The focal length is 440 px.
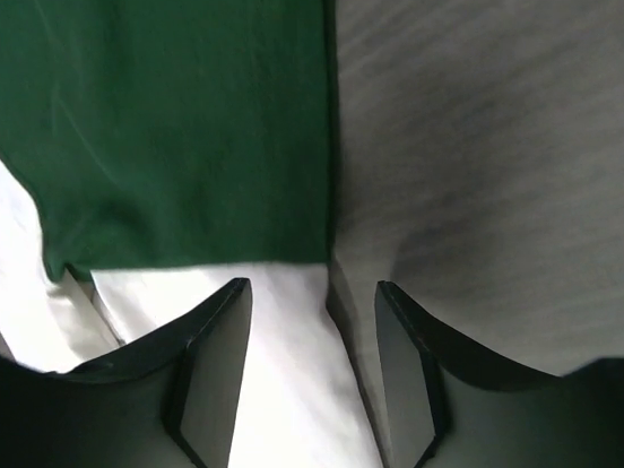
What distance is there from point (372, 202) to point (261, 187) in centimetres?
4.1

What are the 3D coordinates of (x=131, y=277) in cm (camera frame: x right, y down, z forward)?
(-8.2, 2.0, 20.2)

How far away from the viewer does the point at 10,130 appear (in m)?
0.216

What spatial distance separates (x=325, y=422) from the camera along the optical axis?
19.0 cm

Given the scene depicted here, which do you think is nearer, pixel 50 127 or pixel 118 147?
pixel 118 147

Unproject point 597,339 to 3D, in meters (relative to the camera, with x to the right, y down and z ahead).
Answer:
(0.084, 0.031, 0.127)

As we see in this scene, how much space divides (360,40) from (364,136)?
29 millimetres

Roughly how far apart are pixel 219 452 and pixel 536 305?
0.325ft

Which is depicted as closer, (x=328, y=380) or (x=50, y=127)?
(x=328, y=380)

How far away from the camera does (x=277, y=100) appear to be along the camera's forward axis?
0.149 metres

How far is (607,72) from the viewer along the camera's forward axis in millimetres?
106

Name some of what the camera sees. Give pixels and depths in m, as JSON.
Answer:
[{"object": "green cloth", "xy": [182, 100], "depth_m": 0.162}]

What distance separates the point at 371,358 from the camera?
171 millimetres

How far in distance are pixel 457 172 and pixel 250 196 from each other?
74 mm

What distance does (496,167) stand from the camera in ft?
0.412

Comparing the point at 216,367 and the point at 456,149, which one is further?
the point at 456,149

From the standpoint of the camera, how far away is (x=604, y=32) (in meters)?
0.103

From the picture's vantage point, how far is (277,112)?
0.150 m
